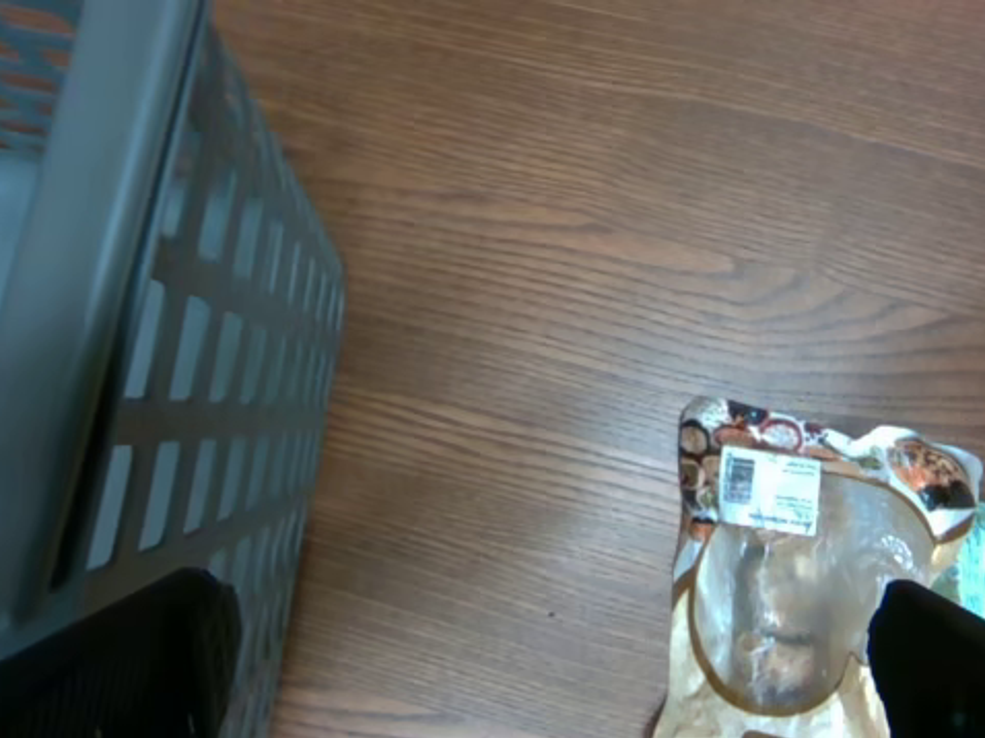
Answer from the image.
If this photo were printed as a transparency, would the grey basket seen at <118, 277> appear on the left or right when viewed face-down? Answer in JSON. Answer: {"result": "right"}
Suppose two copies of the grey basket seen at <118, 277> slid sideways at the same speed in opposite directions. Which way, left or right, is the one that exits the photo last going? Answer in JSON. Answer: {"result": "right"}
